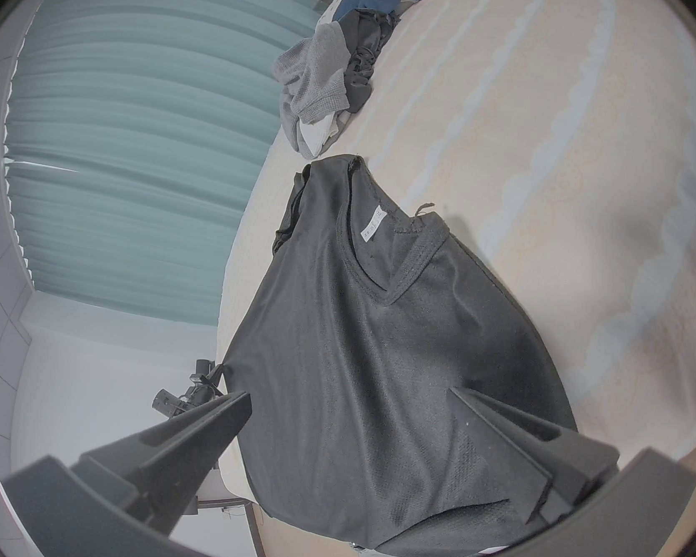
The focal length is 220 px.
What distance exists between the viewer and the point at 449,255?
0.382ft

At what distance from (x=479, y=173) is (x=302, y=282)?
0.753ft

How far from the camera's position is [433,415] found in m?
0.11

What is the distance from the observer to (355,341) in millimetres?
175

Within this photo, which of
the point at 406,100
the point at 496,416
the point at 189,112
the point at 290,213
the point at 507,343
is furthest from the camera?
the point at 189,112

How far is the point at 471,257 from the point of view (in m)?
0.11

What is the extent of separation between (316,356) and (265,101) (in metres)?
1.57

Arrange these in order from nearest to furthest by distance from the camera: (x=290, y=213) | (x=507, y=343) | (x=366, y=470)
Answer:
1. (x=507, y=343)
2. (x=366, y=470)
3. (x=290, y=213)

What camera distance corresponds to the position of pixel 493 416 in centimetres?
5.7

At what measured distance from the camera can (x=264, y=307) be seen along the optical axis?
0.38m

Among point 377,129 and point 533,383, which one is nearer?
point 533,383

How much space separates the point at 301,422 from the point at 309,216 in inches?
10.45

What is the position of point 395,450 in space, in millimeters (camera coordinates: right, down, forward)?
(32, 114, 118)

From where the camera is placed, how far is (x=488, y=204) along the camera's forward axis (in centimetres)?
10.9

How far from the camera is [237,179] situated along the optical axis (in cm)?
139.0

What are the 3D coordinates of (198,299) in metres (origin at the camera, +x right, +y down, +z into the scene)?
(-1.624, 0.224, 2.050)

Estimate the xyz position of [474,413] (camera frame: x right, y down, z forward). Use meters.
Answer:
(0.047, 0.049, 0.065)

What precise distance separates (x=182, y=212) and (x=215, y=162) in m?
0.49

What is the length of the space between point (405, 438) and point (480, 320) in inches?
3.47

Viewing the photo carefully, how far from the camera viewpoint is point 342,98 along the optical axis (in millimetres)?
250

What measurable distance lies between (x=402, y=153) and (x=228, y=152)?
155.6cm

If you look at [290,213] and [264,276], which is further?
[264,276]
